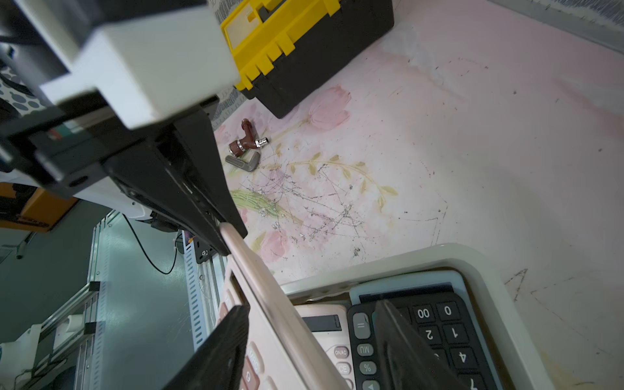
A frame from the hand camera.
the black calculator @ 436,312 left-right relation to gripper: right
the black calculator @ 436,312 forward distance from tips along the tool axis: 7.9 cm
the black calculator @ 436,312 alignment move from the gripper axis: right: 12.3 cm; down: 10.5 cm
